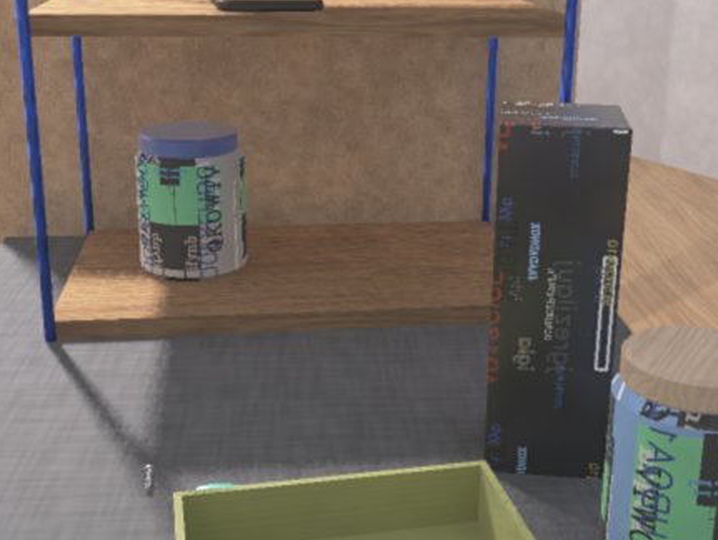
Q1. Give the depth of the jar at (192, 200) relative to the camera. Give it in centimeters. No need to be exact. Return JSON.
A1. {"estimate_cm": 84}

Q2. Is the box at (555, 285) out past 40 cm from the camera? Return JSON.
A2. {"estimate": true}

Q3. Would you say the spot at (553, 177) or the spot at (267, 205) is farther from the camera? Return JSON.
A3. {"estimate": "spot at (267, 205)"}

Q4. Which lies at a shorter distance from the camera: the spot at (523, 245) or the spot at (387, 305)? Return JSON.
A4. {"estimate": "spot at (523, 245)"}

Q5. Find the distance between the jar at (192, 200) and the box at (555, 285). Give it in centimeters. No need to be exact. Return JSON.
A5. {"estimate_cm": 37}

